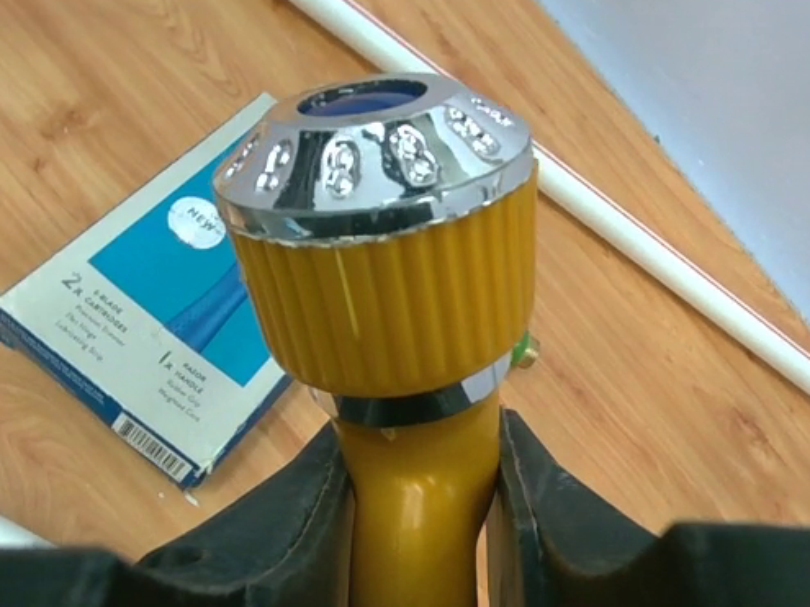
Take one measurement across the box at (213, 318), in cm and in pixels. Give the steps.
Actual size ≈ 11.7 cm
Endpoints: (122, 201), (275, 398)
Size in the image = sqrt((275 - 122)^2 + (398 - 201)^2) = 249 px
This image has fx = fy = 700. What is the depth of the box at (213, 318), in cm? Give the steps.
Depth = focal length * actual size / size in the image = 700 * 11.7 / 249 = 32.9 cm
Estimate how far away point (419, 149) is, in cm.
8.5
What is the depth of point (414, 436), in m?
0.102
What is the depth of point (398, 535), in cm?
10.3
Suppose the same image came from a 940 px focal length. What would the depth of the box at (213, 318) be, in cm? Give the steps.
Depth = focal length * actual size / size in the image = 940 * 11.7 / 249 = 44.2 cm
